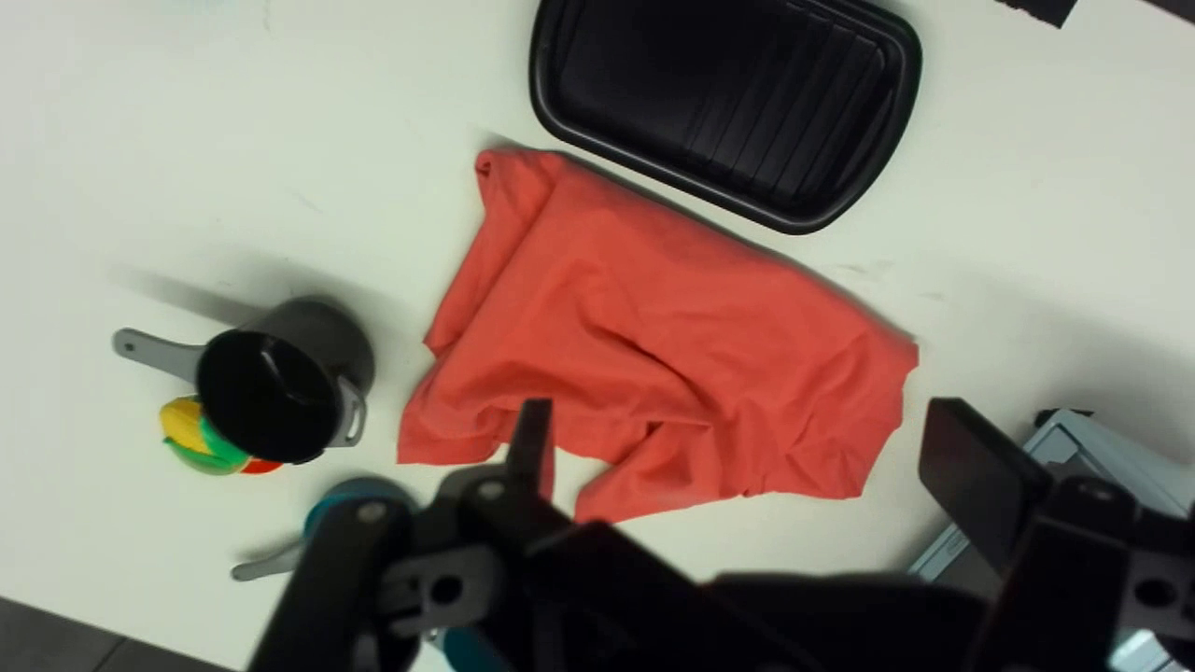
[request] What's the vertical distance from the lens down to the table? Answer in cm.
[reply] 51.8 cm
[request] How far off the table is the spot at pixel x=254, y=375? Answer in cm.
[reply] 3.3 cm
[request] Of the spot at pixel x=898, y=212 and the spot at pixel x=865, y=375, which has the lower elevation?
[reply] the spot at pixel x=898, y=212
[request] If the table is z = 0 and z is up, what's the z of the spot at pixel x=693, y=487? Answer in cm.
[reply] 3.3 cm
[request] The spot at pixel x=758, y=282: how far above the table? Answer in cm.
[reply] 1.5 cm
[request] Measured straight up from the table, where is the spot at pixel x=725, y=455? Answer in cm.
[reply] 2.6 cm
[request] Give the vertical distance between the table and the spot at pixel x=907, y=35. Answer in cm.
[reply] 2.1 cm
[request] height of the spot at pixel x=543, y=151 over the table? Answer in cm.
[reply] 0.0 cm
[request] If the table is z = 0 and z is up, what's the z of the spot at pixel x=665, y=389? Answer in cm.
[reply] 1.9 cm
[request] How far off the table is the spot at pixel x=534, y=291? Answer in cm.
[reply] 2.1 cm
